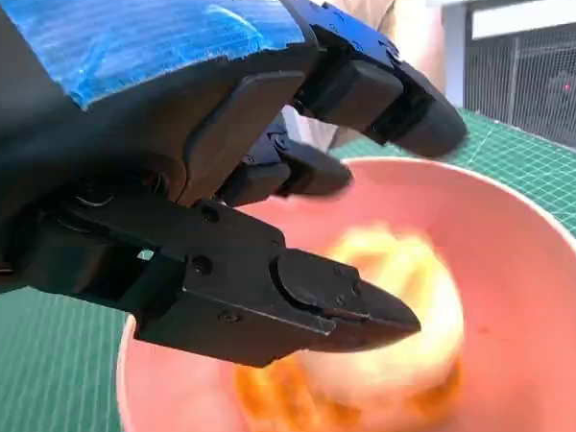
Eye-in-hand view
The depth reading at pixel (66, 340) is 32 cm.
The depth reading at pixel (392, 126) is 13 cm.
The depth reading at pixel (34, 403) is 28 cm.
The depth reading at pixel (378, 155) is 43 cm.
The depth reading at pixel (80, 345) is 31 cm.
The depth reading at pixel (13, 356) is 32 cm.
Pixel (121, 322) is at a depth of 32 cm.
